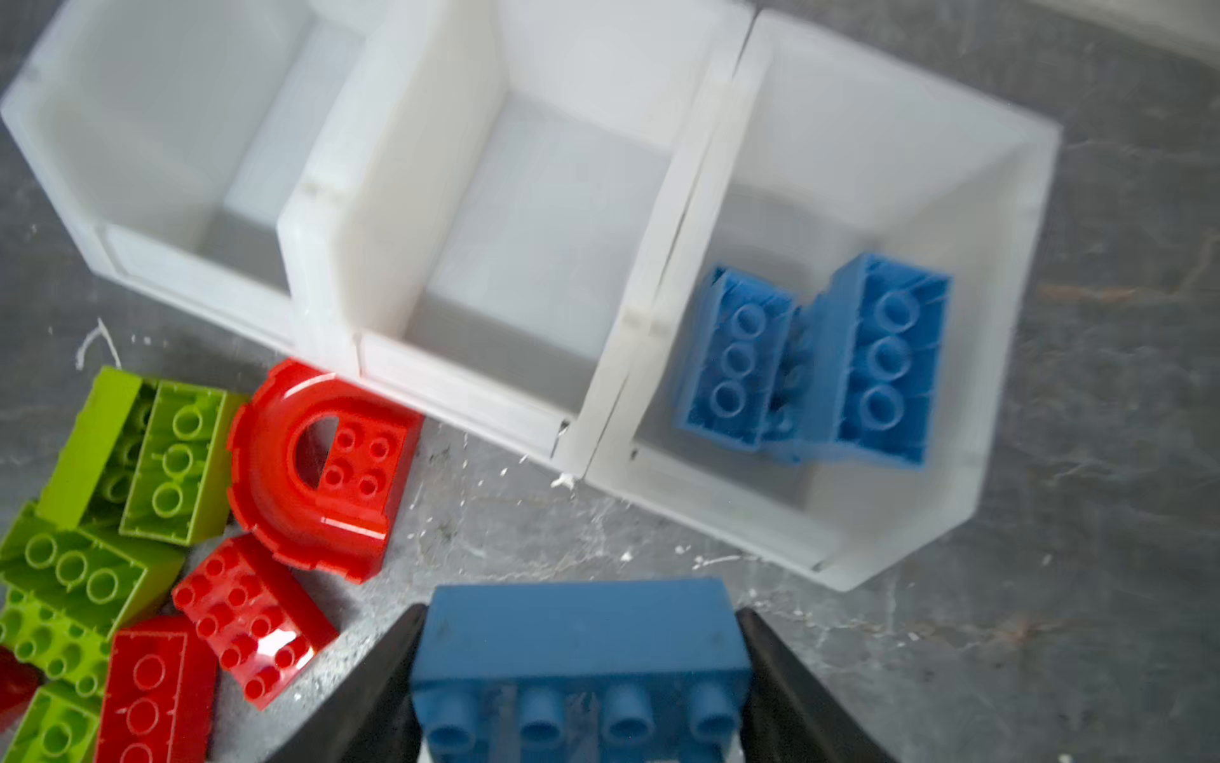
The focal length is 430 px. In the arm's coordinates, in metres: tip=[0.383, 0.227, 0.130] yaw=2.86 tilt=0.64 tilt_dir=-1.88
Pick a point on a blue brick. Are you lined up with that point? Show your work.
Blue brick: pixel (580, 653)
Going straight down, the gripper lands at: (581, 625)
Offset right in the image ~ 0.000 m
Offset up in the image ~ 0.002 m
Image right, in the arm's axes = (cos(yaw), sin(yaw)) = (cos(2.86), sin(2.86)) = (-0.961, 0.278)
Image up, in the arm's axes = (-sin(yaw), cos(yaw)) = (-0.278, -0.961)
Move = offset right * image right + offset up * image up = 0.000 * (-0.961, 0.278) + 0.002 * (-0.278, -0.961) = (-0.001, -0.002) m
New position = tip + move = (0.383, 0.227) + (-0.001, -0.002) = (0.382, 0.225) m
Length of the move = sqrt((-0.001)**2 + (-0.002)**2) = 0.002 m
Lined up (within 0.02 m)? 0.002 < 0.02, so yes
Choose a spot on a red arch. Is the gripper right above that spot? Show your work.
Red arch: pixel (310, 463)
Going straight down, the gripper lands at: (581, 625)
Offset right in the image ~ -0.128 m
Offset up in the image ~ 0.034 m
Image right, in the arm's axes = (cos(yaw), sin(yaw)) = (cos(2.86), sin(2.86)) = (-0.961, 0.278)
Image up, in the arm's axes = (-sin(yaw), cos(yaw)) = (-0.278, -0.961)
Move = offset right * image right + offset up * image up = -0.128 * (-0.961, 0.278) + 0.034 * (-0.278, -0.961) = (0.114, -0.068) m
New position = tip + move = (0.383, 0.227) + (0.114, -0.068) = (0.497, 0.159) m
Length of the move = sqrt(0.114**2 + (-0.068)**2) = 0.133 m
Lined up (within 0.02 m)? 0.133 >= 0.02, so no
